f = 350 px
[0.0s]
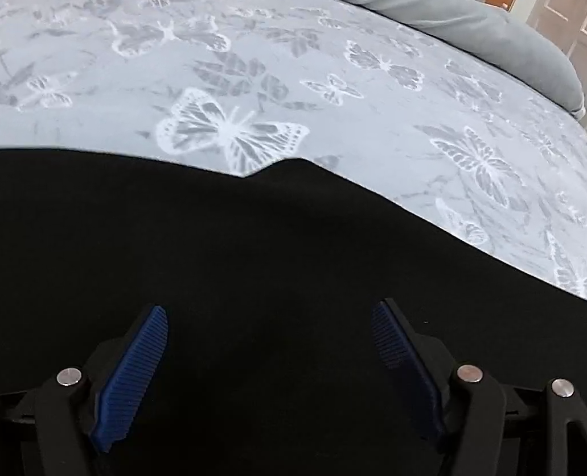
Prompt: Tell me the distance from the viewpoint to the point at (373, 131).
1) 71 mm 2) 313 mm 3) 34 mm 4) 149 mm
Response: 2

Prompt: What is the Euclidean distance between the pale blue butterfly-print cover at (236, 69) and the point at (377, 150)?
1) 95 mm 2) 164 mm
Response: 2

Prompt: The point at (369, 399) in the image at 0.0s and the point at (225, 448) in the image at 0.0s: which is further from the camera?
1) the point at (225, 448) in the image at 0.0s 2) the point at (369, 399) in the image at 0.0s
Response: 2

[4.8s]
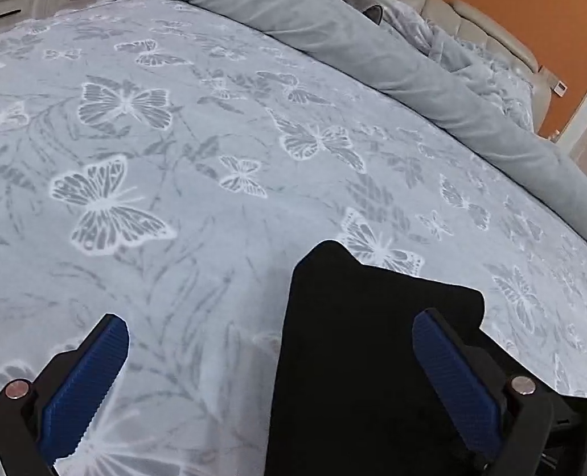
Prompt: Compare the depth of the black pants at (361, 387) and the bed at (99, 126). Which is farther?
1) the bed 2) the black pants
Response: 1

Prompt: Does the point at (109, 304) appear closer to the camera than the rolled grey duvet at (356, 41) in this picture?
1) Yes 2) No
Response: 1

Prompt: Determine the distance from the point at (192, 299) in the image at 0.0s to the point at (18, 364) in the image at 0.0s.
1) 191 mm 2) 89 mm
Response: 2

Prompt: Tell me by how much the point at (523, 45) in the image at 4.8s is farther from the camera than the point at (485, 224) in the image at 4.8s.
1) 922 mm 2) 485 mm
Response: 1

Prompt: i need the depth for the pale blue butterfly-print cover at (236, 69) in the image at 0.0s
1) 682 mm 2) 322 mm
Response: 2

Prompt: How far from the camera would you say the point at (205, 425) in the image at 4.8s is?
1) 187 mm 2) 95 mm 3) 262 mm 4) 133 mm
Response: 1

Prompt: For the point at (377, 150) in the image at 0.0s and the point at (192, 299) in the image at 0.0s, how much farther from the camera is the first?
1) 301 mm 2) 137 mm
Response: 2

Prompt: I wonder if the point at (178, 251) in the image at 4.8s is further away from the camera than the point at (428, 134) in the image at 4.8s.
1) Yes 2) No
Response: 2

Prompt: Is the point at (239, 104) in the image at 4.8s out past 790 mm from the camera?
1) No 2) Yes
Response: 1

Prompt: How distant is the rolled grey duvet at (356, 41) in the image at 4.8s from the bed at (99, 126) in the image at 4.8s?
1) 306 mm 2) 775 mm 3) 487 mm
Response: 2

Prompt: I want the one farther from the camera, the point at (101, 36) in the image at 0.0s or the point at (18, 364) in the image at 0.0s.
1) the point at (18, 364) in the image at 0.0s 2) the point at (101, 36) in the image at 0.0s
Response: 2

